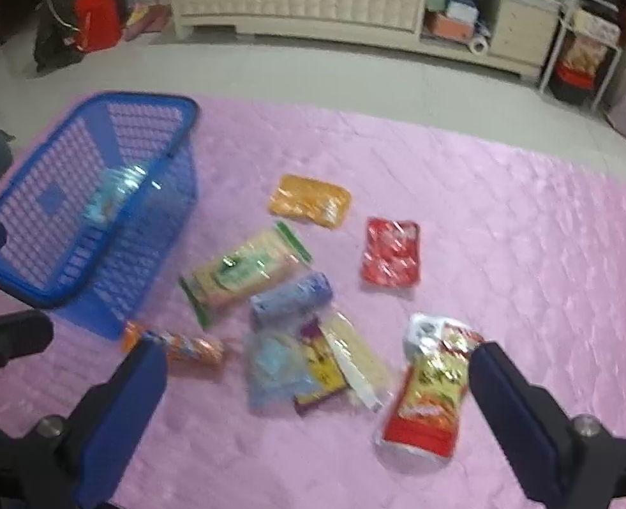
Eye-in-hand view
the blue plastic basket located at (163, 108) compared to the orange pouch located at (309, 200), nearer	The blue plastic basket.
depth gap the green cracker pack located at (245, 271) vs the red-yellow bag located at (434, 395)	73 millimeters.
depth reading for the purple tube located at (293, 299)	363 millimeters.
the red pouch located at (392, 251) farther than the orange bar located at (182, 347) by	79 millimeters.
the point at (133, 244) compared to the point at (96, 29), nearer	The point at (133, 244).
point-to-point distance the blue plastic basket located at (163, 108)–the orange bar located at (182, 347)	254 millimeters.
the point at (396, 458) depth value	297 millimeters.
